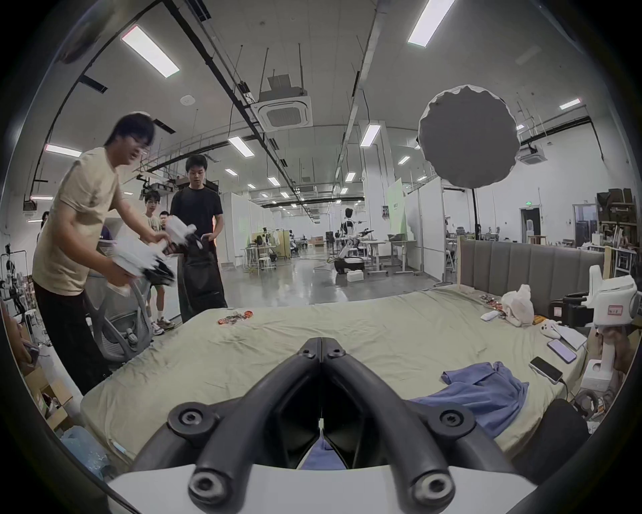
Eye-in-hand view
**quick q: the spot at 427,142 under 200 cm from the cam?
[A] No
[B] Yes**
[B]

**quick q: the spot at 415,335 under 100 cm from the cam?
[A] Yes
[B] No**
[A]

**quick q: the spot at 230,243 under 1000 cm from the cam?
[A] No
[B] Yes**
[B]

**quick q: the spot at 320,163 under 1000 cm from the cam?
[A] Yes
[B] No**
[A]

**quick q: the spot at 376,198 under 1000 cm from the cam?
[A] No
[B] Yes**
[B]

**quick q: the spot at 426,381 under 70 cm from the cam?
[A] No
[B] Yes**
[B]

